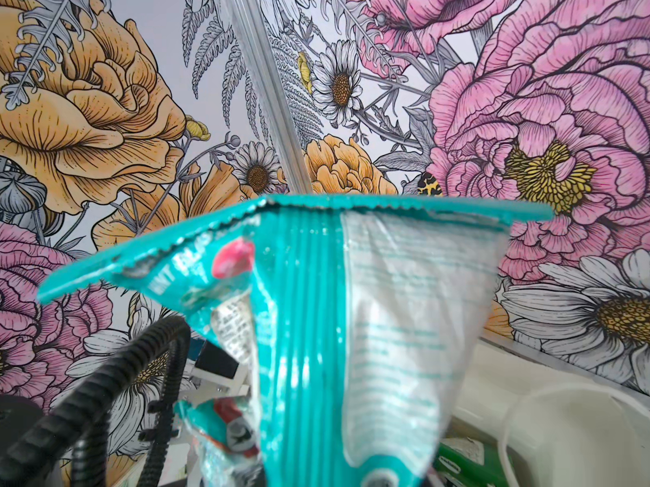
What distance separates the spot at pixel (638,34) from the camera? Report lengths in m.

Somewhere near 0.238 metres.

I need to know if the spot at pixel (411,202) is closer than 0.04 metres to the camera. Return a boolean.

False

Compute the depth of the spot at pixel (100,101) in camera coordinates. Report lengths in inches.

About 16.5 inches.

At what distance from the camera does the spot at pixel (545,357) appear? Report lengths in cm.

Looks like 45.9 centimetres.

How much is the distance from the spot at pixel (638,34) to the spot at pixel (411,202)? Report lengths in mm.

354 millimetres

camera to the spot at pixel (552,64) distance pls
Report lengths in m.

0.286 metres from the camera.

